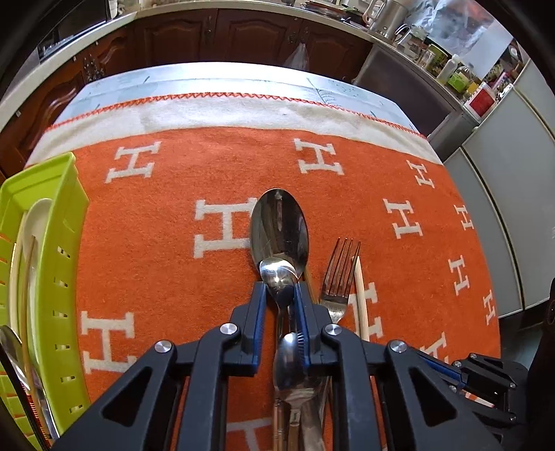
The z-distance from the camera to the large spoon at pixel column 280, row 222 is 13.1 cm.
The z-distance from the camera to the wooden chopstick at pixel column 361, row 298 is 14.3 cm.
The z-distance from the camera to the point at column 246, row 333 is 7.6 cm.
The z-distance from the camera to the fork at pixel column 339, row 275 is 14.7 cm.
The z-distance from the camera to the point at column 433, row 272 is 17.6 cm.
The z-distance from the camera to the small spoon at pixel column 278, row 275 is 12.1 cm.
